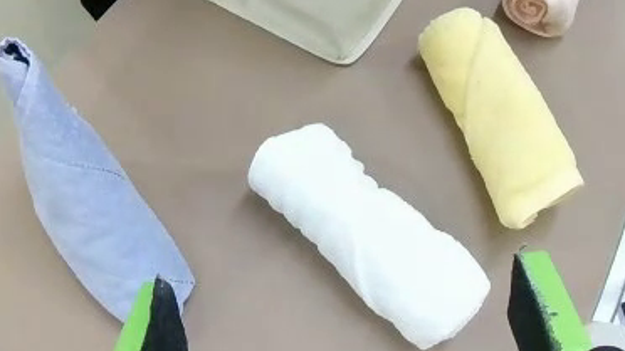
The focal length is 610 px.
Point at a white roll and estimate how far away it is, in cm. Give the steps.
Position in the image: (410, 272)
Edges: (264, 143), (467, 321)
Size in pixels = √((467 - 264)² + (321 - 143)²) = 270 px
Actual size ≈ 22.0 cm
Distance = focal length · actual size / size in pixels = 610 · 22.0 / 270 = 49.7 cm
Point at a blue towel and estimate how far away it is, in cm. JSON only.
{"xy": [93, 214], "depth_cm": 44.3}
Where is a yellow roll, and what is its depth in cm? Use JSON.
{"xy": [519, 150], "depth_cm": 51.1}
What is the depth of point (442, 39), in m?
0.58
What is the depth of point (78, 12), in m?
1.74
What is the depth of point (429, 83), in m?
0.63
